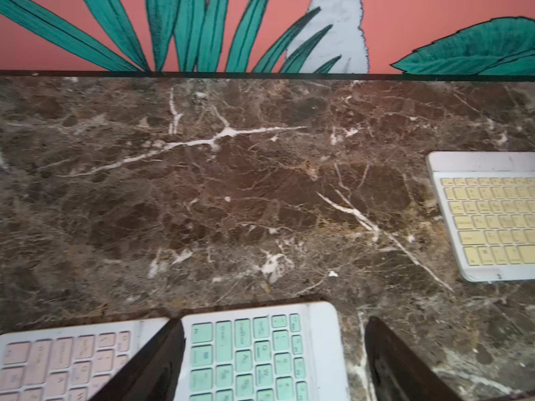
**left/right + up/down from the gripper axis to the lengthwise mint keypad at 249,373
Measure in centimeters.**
left 2.0 cm / down 12.8 cm

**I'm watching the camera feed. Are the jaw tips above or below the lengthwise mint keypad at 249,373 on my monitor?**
above

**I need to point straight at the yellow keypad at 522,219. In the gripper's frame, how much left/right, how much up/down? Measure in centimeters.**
right 30.0 cm / down 5.7 cm

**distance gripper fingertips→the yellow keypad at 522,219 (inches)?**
13.8 in

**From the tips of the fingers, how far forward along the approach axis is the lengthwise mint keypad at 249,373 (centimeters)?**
5.2 cm

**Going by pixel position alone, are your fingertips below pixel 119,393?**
no

